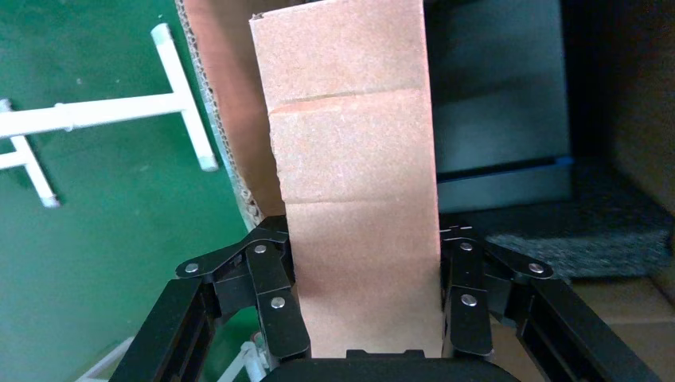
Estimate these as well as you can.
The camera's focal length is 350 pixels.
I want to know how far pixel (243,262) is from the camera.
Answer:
About 0.126m.
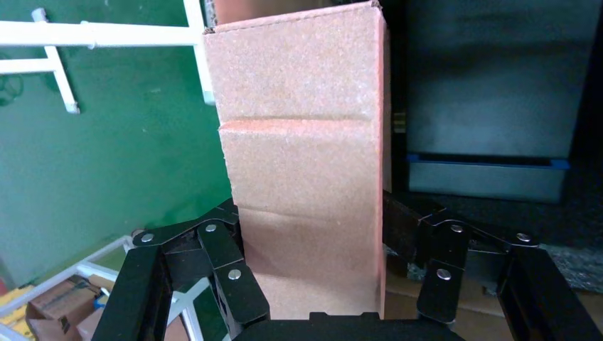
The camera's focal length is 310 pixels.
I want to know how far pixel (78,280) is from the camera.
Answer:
About 1.420m.
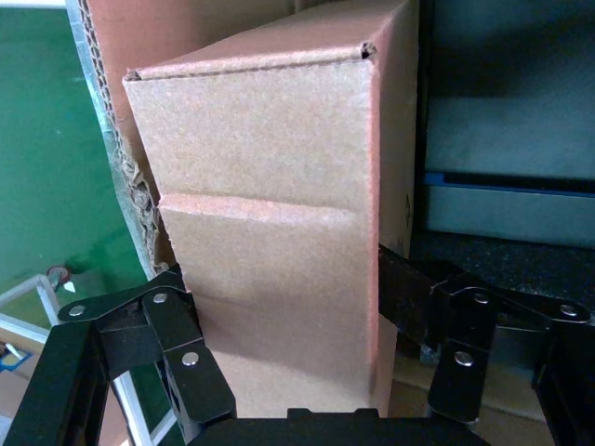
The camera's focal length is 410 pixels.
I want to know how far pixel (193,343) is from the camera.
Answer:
About 0.099m.
